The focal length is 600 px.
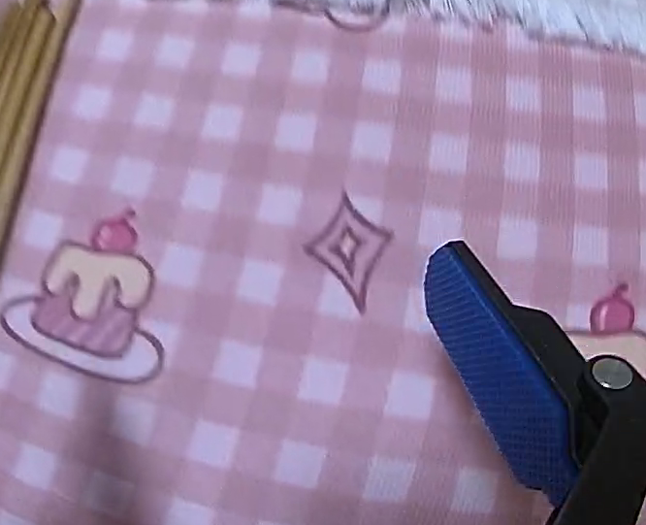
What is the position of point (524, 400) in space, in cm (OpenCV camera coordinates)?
(3.1, 2.2, 8.7)

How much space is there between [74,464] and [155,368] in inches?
1.54

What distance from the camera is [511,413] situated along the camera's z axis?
9.1 cm

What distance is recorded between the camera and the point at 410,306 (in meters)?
0.17

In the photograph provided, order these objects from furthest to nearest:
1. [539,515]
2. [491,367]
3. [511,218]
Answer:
1. [511,218]
2. [539,515]
3. [491,367]

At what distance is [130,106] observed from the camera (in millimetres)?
191

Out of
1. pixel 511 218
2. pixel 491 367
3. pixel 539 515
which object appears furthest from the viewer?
pixel 511 218

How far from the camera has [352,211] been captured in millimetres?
180

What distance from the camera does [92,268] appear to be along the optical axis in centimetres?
17.7

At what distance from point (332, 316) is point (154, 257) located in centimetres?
5.6

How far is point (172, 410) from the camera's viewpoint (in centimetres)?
16.6

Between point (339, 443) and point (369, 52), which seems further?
point (369, 52)

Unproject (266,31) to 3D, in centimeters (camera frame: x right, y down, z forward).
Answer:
(-1.9, -8.0, 19.7)

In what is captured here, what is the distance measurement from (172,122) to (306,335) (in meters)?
0.08

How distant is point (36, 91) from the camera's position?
191 mm

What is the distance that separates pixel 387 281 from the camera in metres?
0.17

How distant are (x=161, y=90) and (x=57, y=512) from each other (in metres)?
0.14

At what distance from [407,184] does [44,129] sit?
0.12 meters

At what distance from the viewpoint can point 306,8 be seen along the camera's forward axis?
198 mm

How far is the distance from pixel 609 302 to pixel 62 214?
174mm

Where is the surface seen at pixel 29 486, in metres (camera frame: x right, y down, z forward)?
(-0.082, 0.074, 0.159)

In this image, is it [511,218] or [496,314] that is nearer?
[496,314]

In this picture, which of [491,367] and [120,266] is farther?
[120,266]
